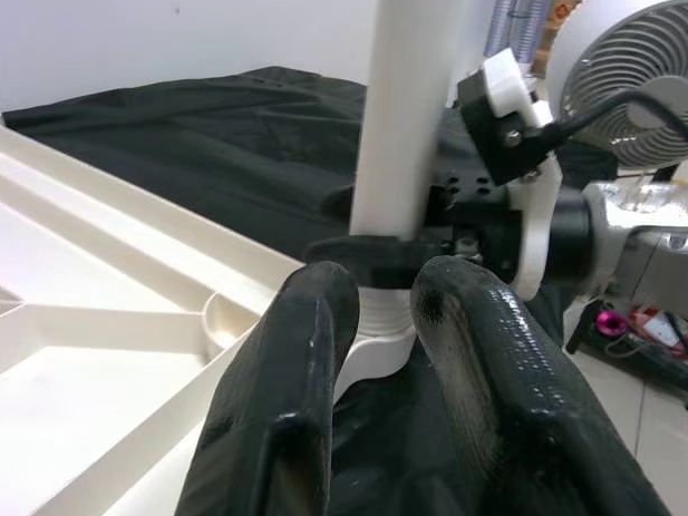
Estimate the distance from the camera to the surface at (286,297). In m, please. ~0.078 m
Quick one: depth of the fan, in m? ~0.324 m
